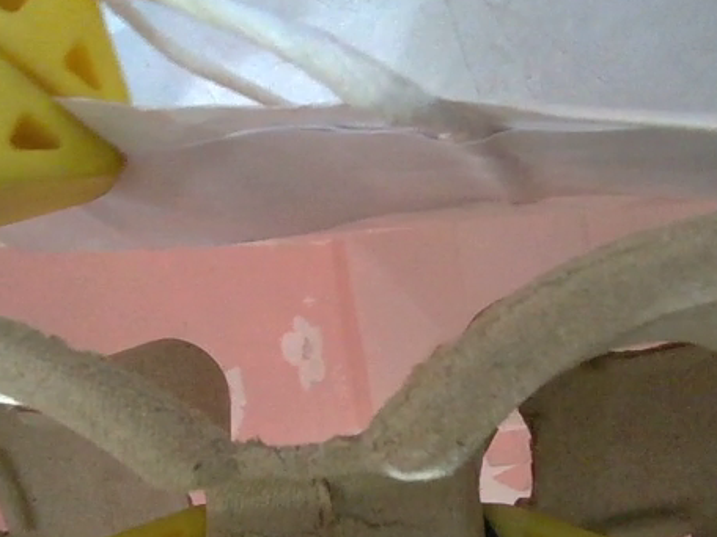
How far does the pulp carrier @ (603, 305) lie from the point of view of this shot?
Close to 5.7 centimeters.
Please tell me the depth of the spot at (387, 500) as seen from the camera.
6.4 centimeters from the camera.
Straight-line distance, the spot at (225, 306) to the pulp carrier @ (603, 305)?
Straight line: 36.6 centimeters.
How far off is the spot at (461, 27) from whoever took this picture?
Depth: 33.7 centimeters.
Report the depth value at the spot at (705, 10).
Estimated at 28.9 centimeters.
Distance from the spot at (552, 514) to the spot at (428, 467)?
Straight line: 3.6 centimeters.
